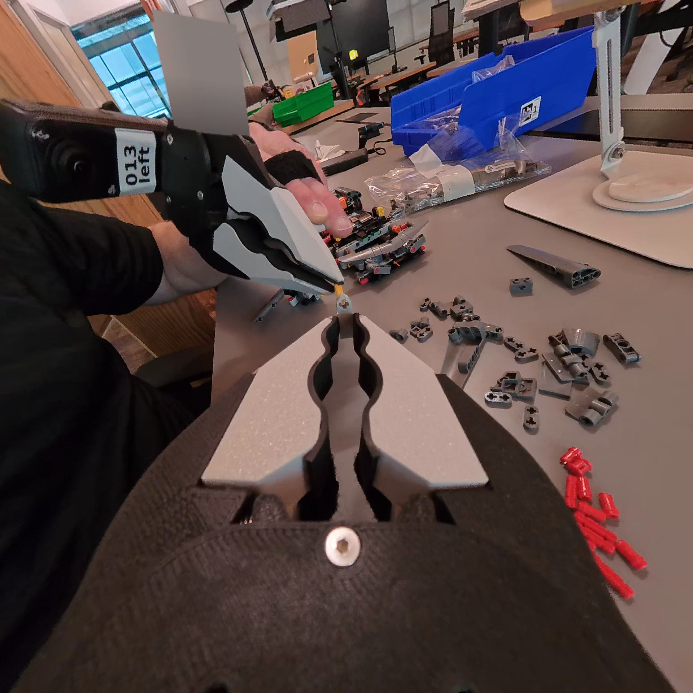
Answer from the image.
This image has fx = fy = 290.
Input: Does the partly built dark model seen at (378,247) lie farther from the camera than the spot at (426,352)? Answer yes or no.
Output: Yes
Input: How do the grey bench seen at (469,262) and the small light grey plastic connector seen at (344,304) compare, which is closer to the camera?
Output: The small light grey plastic connector
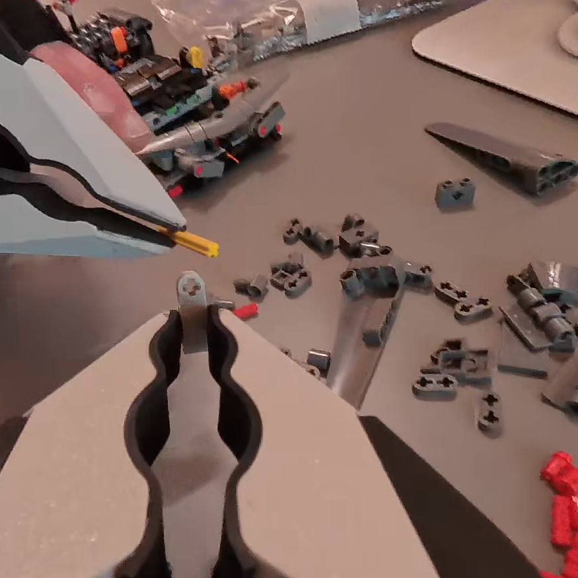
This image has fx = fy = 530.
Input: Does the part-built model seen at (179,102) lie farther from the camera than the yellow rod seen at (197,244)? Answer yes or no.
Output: Yes
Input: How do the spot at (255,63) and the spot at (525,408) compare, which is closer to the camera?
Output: The spot at (525,408)
